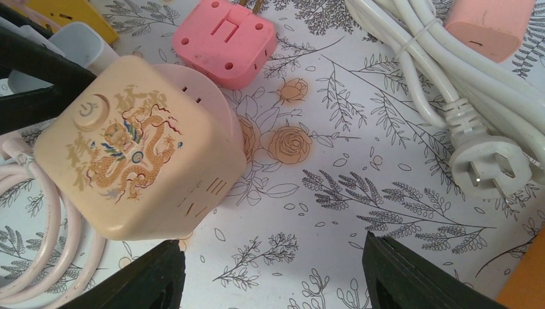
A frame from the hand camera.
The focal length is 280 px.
Question: Could you tell me how far to the left or right the pink plug @ [223, 41] is from the fingers? No need to be exact. Spell it out.
Answer: Left by four centimetres.

Question: Along the gripper's pointing direction, how far is the fingertip plane from the pink plug @ [223, 41]? No need to be exact. Spell it out.
Answer: Thirteen centimetres.

